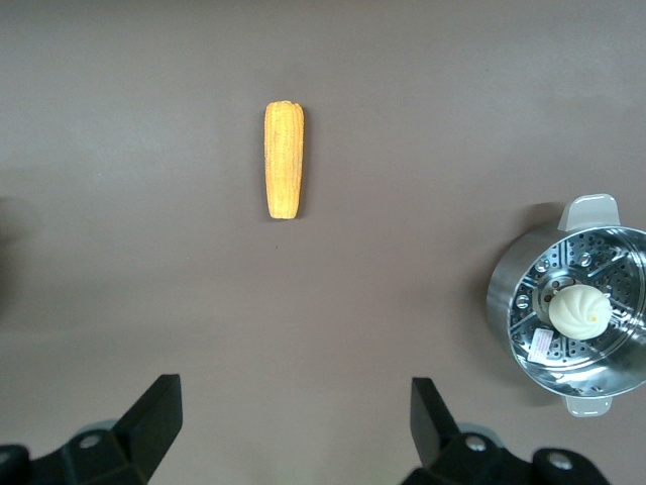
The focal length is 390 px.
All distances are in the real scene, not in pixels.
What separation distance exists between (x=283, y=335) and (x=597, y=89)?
568 mm

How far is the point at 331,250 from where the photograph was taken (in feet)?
1.898

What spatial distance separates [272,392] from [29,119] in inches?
21.17

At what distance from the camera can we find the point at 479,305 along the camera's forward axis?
0.592m

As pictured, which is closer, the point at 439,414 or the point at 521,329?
the point at 439,414

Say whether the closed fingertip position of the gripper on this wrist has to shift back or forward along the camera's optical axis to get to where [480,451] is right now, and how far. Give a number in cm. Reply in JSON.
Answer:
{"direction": "back", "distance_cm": 6.3}

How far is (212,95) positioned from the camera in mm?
538

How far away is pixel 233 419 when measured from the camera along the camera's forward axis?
637 millimetres

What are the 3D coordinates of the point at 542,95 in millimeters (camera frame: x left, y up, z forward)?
(-298, 204, 532)

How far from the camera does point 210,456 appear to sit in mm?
652

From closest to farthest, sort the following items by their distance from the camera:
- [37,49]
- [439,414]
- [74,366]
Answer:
[439,414]
[37,49]
[74,366]

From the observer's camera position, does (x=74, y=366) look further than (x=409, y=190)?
Yes

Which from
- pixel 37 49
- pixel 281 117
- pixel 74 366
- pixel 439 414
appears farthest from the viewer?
pixel 74 366

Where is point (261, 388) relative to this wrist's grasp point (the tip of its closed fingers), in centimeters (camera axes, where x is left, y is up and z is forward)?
(9.1, -17.2, 46.2)

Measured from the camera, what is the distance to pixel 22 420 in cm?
64.4

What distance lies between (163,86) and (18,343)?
1.529 feet

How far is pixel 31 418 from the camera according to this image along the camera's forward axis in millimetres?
644

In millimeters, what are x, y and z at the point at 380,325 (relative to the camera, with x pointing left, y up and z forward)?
(-84, -126, 601)

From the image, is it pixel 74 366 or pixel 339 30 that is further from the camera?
pixel 74 366

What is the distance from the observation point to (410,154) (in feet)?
1.803

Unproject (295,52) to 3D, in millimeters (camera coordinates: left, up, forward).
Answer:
(41, 259, 525)

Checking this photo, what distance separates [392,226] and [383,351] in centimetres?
19.6

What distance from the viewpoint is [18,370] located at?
62.6 cm

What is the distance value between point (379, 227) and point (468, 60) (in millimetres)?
257

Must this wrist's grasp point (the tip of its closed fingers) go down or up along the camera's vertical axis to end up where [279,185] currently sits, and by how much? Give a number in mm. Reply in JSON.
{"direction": "up", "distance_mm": 137}

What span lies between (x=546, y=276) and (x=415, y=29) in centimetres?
40.1

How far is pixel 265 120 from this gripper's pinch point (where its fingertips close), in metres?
0.414
